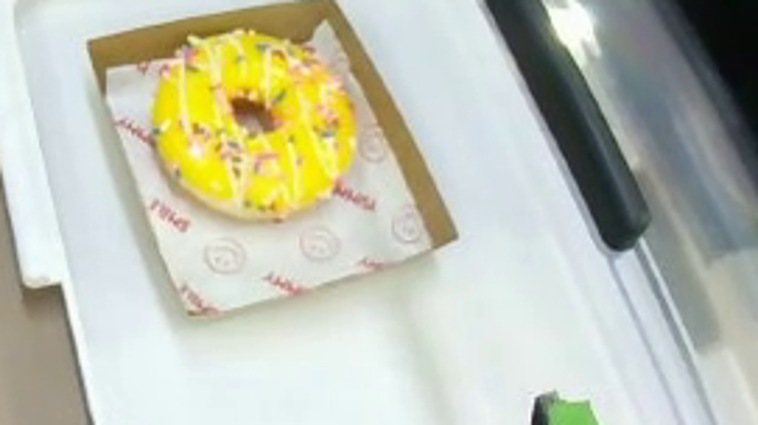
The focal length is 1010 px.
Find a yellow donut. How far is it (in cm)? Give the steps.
Pixel: (272, 169)
Opposite edges: (152, 125), (353, 125)
Size in pixels = 353 - 152 = 201 px
Real size ≈ 9.2 cm
Distance from the camera = focal length * real size / size in pixels = 1010 * 9.2 / 201 = 46.2 cm
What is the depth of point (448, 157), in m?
0.49
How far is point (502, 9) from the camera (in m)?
0.29
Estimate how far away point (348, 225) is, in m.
0.46
